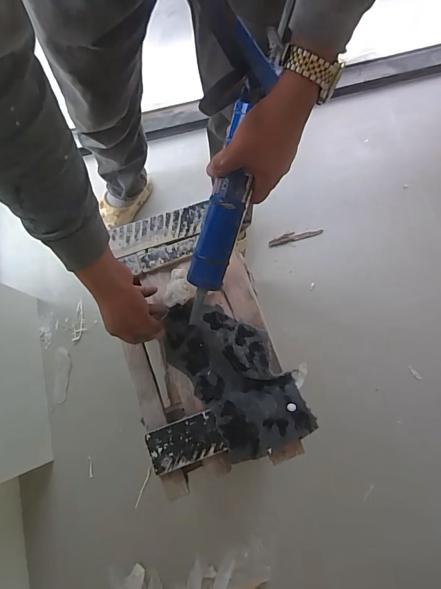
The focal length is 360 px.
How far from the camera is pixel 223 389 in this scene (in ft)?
1.81

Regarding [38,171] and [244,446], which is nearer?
[38,171]

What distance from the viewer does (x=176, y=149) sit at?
1.17m

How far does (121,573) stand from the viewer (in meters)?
0.89

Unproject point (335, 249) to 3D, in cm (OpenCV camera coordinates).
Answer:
(35.3, -13.9, 109.7)

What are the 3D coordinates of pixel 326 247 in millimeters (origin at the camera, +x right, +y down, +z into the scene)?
(328, -145, 1101)

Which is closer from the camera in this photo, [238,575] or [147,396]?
[147,396]

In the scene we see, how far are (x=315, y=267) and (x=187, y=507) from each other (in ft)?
2.52

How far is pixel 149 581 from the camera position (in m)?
0.87

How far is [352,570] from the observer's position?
2.640 feet

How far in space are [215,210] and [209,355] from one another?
23.5cm

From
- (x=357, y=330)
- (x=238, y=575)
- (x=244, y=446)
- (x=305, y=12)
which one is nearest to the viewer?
(x=305, y=12)

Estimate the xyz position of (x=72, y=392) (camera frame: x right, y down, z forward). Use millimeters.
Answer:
(-422, 280, 1020)

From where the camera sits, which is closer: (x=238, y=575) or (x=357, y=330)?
(x=238, y=575)

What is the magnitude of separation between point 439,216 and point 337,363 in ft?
1.84

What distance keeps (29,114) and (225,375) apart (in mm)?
416

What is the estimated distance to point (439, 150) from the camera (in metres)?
1.18

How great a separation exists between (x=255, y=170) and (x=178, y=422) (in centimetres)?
37.6

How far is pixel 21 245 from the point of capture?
1.10m

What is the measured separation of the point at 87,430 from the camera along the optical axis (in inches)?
39.46

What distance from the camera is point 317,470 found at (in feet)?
3.11

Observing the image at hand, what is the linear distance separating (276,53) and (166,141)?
84.3cm

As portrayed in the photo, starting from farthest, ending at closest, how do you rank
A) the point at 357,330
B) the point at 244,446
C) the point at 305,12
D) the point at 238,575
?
the point at 357,330
the point at 238,575
the point at 244,446
the point at 305,12
